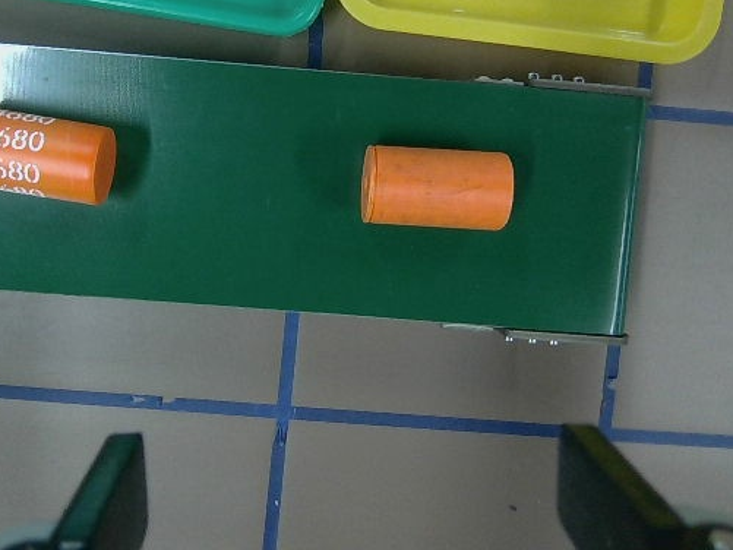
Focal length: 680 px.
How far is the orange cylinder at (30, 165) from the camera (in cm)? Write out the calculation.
True size ≈ 4.5 cm
Opposite edges: (26, 193), (39, 116)
Size in pixels = √((39 − 26)² + (193 − 116)²) = 78 px
Depth = focal length × true size ÷ size in pixels = 680 × 4.5 ÷ 78 = 39.2 cm
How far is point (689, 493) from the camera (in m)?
0.51
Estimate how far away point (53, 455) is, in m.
0.50
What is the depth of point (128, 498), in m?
0.13
